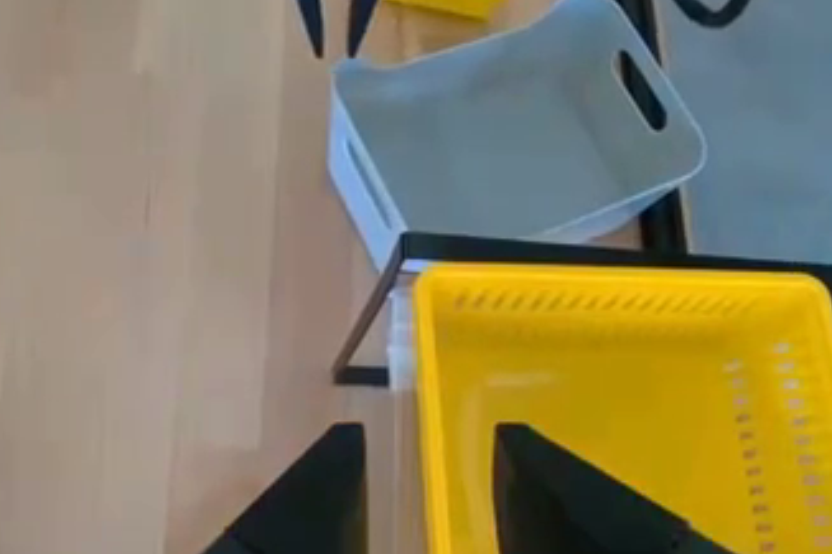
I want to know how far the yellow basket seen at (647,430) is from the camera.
32.2 centimetres
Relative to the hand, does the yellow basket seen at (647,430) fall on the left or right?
right
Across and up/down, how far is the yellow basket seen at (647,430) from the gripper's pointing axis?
10.1 centimetres right, 9.5 centimetres down
